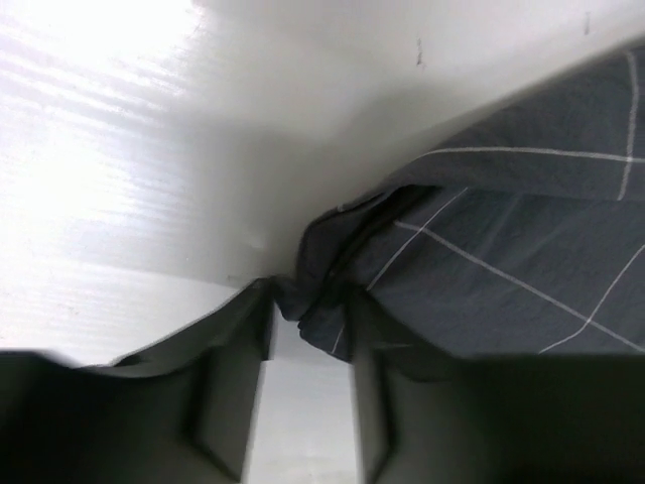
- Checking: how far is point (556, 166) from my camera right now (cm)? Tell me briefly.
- The range from the camera to point (556, 166) is 11cm.
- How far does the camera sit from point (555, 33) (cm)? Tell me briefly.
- The z-distance from the camera to point (555, 33) is 12cm.
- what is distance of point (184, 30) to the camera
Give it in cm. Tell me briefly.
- Point (184, 30) has a depth from the camera of 10cm.
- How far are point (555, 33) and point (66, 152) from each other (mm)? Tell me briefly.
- Going straight from point (555, 33) to point (66, 152) covers 147mm.
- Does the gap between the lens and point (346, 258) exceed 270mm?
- no
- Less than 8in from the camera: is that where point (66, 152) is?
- yes
